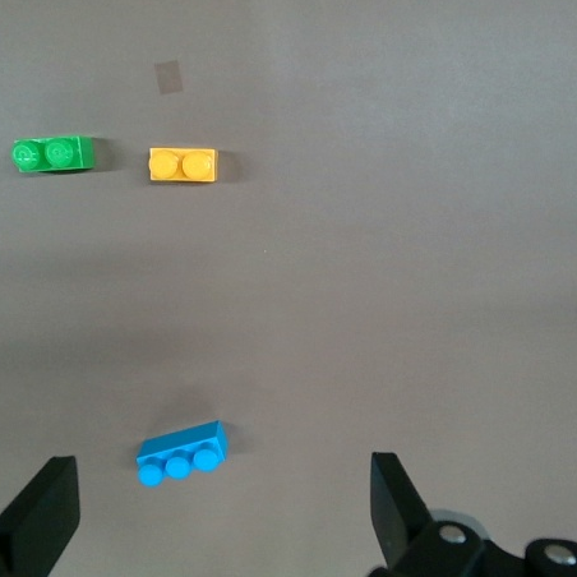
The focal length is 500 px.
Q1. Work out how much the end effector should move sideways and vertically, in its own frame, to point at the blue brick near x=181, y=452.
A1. The sideways and vertical offset from the gripper's axis to the blue brick near x=181, y=452 is 7 cm left and 17 cm down.

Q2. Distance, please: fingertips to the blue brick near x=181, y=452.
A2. From the end effector fingertips to the blue brick near x=181, y=452 it is 41 cm.

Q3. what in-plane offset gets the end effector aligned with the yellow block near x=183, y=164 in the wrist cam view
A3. To line the gripper up with the yellow block near x=183, y=164, it should move 6 cm left and 14 cm up.

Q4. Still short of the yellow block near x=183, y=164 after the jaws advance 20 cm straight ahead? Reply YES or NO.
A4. YES

